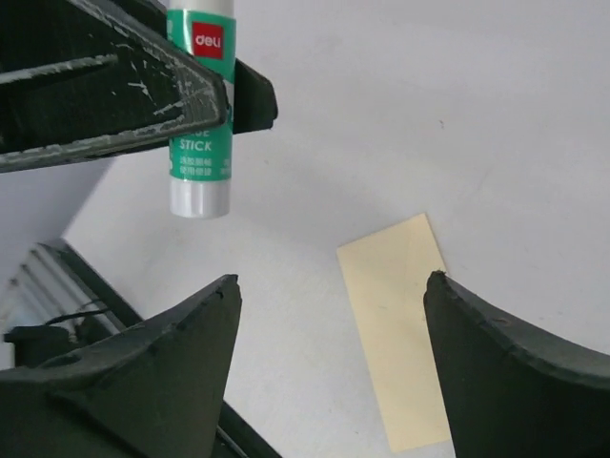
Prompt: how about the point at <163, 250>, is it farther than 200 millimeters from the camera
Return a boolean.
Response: true

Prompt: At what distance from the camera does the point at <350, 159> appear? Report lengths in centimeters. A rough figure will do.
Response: 51 centimeters

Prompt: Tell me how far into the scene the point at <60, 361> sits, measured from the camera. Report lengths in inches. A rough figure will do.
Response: 3 inches

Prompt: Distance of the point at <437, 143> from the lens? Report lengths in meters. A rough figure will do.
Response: 0.47 meters

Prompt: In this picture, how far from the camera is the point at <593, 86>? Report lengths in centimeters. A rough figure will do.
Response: 41 centimeters

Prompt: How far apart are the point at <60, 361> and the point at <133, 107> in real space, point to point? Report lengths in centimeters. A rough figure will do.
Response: 7 centimeters

